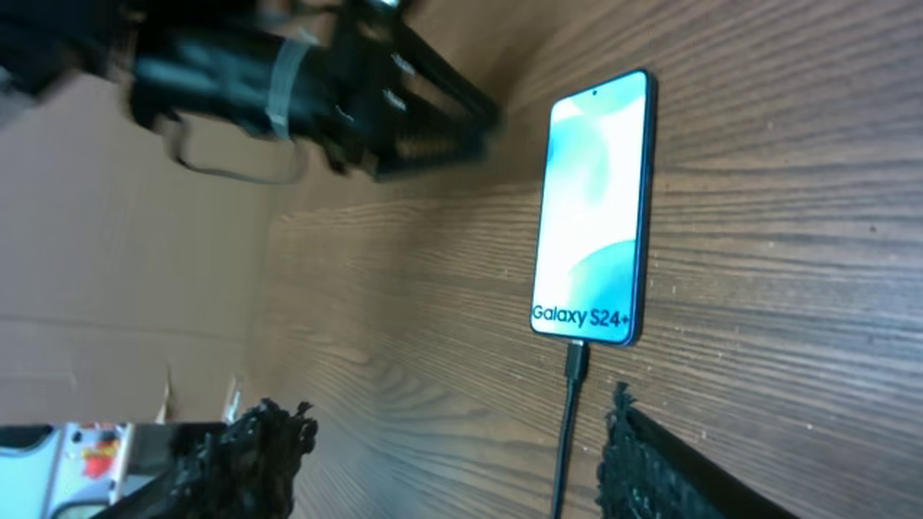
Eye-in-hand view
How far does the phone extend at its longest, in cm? 15.9 cm
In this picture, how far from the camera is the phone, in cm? 27.2 cm
